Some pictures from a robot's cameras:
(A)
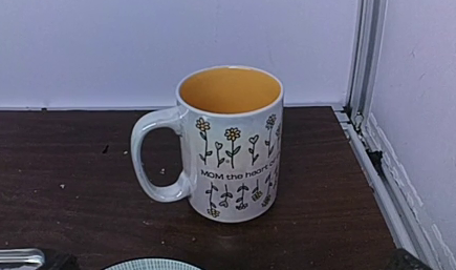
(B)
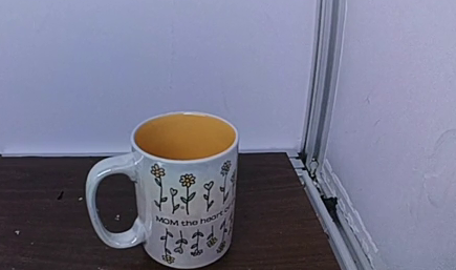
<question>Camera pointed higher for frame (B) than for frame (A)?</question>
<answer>Yes.</answer>
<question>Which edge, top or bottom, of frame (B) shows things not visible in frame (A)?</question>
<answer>Top.</answer>
